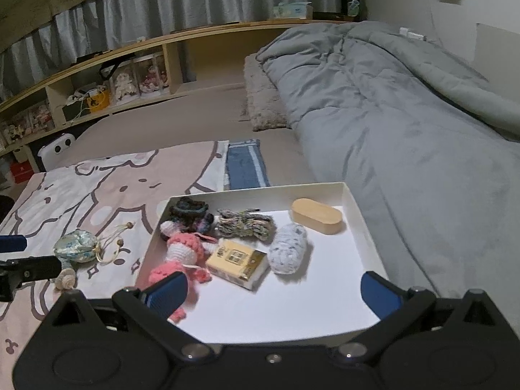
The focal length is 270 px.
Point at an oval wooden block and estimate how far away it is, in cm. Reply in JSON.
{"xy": [313, 215], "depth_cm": 43.7}
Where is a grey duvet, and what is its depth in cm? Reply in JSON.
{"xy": [449, 169], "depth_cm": 31.5}
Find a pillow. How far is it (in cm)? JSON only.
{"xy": [265, 107], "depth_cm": 81.3}
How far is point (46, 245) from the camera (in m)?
0.427
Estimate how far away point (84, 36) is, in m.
1.042
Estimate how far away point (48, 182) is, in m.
0.612
